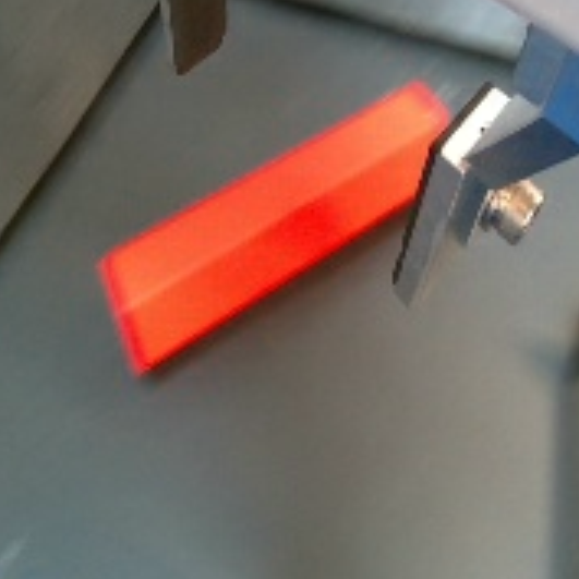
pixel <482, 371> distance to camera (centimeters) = 22
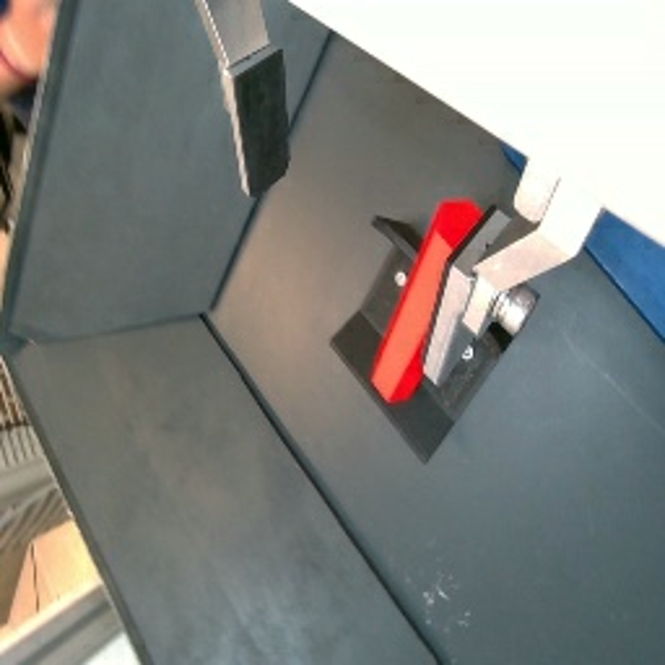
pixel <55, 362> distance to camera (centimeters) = 49
